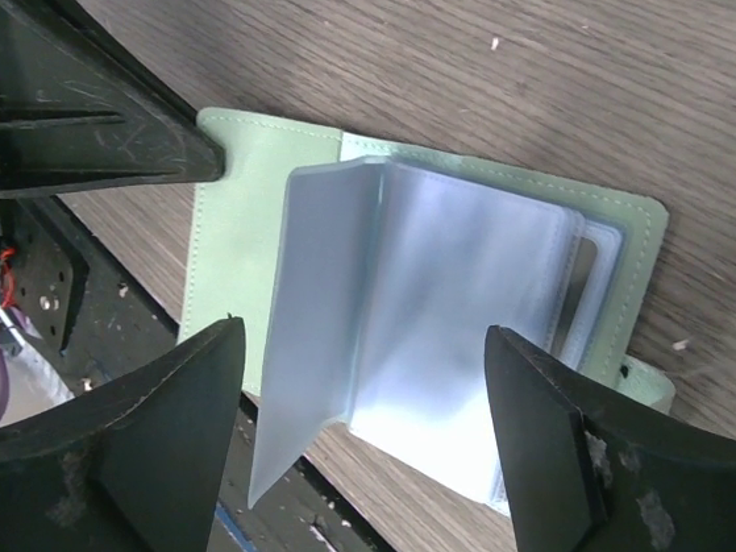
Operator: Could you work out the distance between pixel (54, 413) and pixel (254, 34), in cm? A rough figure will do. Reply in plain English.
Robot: Straight line: 17 cm.
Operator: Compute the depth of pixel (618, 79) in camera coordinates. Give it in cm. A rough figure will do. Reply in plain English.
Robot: Maybe 14 cm.
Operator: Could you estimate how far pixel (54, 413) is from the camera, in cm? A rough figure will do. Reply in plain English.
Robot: Somewhere near 9 cm.
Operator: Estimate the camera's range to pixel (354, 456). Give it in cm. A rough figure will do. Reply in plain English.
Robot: Approximately 22 cm.
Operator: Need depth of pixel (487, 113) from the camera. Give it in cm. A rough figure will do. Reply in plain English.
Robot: 16 cm from the camera.
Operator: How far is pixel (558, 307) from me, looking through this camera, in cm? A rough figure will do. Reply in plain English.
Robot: It's roughly 15 cm from the lens.
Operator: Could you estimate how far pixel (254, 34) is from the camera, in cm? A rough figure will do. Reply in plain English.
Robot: Close to 21 cm.
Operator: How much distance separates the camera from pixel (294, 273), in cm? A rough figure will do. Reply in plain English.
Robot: The depth is 16 cm.
